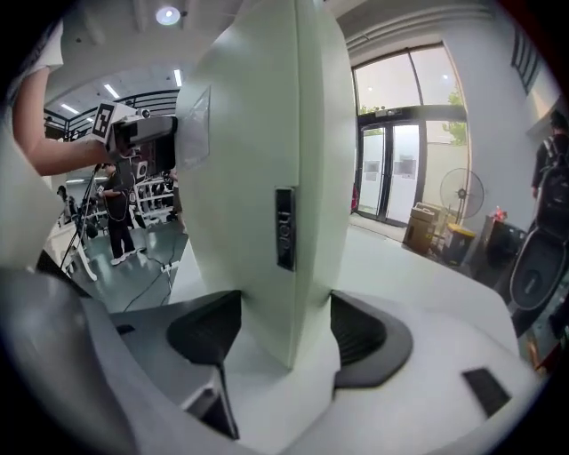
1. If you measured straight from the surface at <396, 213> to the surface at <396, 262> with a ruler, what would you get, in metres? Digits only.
3.231
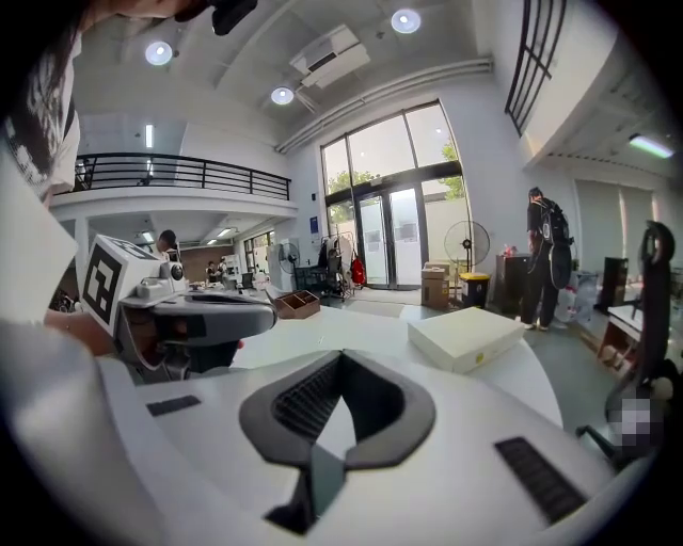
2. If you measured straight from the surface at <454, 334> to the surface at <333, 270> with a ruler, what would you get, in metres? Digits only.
2.800
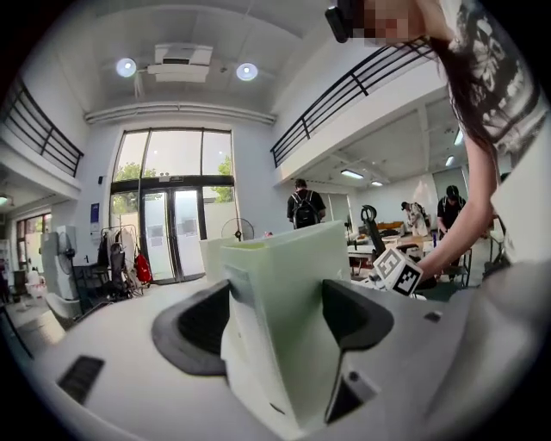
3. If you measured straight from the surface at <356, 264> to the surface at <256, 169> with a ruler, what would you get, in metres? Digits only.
3.537
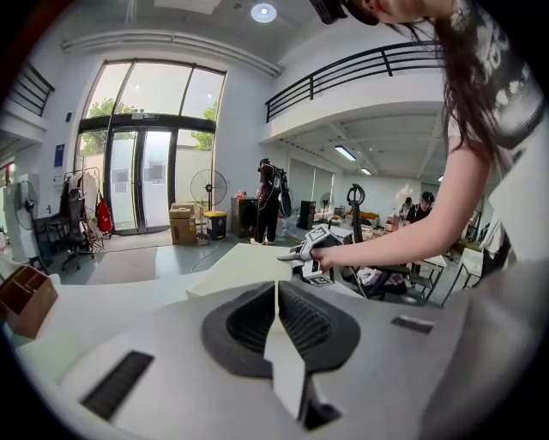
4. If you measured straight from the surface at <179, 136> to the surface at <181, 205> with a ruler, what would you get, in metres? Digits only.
1.669
